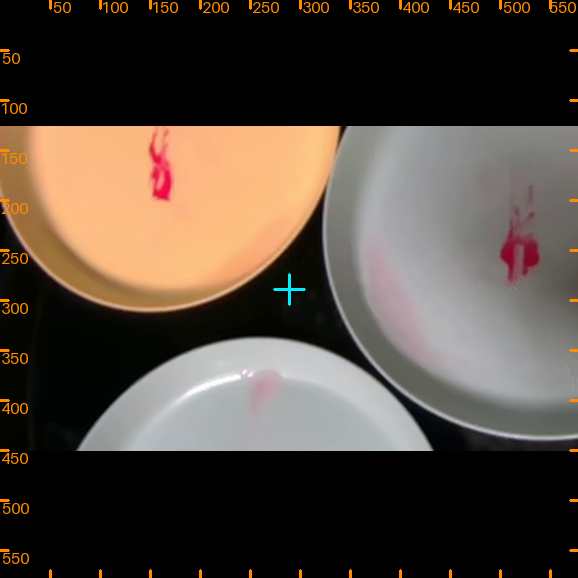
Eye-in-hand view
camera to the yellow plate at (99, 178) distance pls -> 13.3 inches.
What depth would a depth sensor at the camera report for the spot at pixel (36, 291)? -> 14.0 inches.
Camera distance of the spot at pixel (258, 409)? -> 11.0 inches.
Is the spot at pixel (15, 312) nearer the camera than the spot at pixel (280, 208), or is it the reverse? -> The spot at pixel (280, 208).
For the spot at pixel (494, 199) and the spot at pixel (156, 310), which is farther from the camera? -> The spot at pixel (156, 310).
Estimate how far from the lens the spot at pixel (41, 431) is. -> 13.1 inches.
